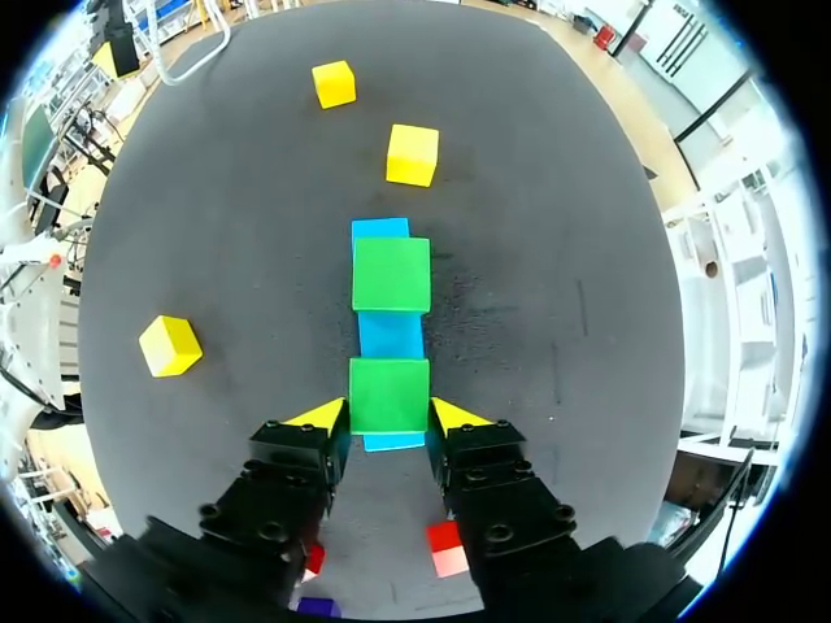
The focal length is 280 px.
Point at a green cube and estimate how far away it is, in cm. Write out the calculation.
Position in the image: (387, 388)
Endpoints: (349, 395), (427, 395)
Size in pixels = 427 - 349 = 78 px
Actual size ≈ 2.9 cm
Distance = focal length * actual size / size in pixels = 280 * 2.9 / 78 = 10.4 cm
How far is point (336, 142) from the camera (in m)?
0.181
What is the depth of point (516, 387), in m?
0.160
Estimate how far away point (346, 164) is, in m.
0.178
